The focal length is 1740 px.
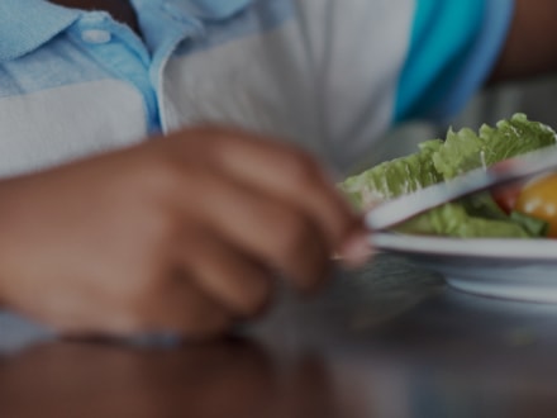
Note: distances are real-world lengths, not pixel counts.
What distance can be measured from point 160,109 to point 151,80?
0.02 metres

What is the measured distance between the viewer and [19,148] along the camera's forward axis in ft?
3.92

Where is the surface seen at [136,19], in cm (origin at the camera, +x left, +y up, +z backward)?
(11, 14, -132)

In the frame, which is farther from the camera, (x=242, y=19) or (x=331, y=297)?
(x=242, y=19)

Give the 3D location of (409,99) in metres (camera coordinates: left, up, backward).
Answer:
(-0.12, 0.10, -1.61)

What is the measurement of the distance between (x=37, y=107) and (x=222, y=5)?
0.86 feet

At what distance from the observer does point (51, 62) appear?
123cm

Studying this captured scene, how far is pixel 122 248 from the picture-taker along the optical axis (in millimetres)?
647

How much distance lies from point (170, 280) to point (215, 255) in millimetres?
20

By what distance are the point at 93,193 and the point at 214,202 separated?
0.05 m

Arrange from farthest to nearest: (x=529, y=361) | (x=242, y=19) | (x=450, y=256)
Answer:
(x=242, y=19) → (x=450, y=256) → (x=529, y=361)

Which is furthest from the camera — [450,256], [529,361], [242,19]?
[242,19]

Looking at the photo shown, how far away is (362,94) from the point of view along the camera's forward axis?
5.17 ft

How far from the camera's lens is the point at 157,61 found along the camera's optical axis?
1.27 meters

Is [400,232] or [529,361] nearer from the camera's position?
[529,361]

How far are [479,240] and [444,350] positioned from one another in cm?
9

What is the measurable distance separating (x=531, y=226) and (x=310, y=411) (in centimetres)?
27

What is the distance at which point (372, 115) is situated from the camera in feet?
5.26

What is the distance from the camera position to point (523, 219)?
0.76 meters

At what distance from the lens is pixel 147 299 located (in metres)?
0.65

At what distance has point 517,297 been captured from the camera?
74cm

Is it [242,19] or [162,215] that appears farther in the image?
[242,19]

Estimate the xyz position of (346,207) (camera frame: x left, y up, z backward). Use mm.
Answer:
(-25, 1, -654)
